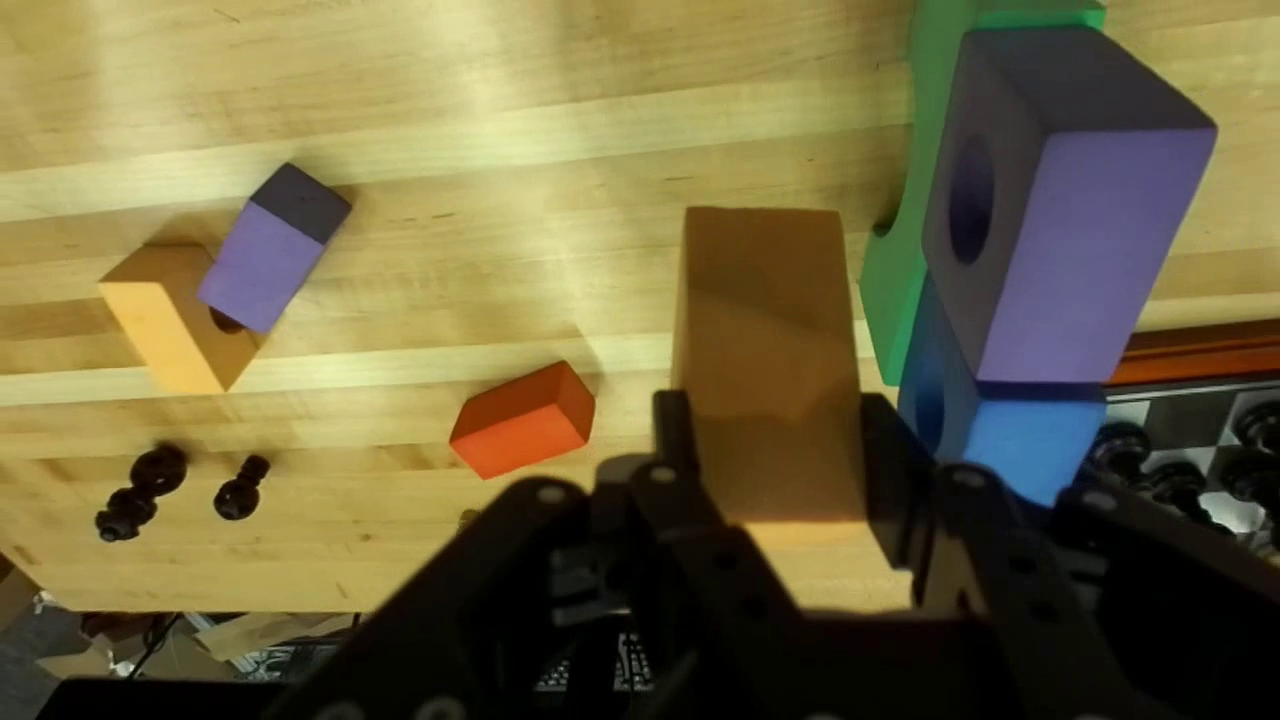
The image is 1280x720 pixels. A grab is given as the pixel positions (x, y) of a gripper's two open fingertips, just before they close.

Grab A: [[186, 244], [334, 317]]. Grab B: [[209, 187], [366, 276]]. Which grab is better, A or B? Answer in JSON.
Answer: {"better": "B", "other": "blocked"}

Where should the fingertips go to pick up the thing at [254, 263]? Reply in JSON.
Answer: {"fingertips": [[229, 204], [338, 274]]}

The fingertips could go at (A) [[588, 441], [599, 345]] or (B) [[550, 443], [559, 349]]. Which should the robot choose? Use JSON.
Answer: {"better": "B", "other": "slips"}

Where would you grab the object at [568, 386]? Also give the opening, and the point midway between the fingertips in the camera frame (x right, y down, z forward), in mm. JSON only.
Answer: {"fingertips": [[452, 401], [595, 425]], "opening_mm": 87, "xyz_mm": [-70, 32, 440]}

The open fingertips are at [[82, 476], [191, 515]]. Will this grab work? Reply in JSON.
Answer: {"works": true}

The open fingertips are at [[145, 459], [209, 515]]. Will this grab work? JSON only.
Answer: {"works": false, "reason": "misses"}

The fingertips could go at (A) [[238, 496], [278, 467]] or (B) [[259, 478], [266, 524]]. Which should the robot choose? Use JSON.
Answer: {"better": "A", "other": "finger_hits_object"}

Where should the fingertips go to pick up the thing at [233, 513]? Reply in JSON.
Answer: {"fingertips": [[219, 469], [281, 484]]}

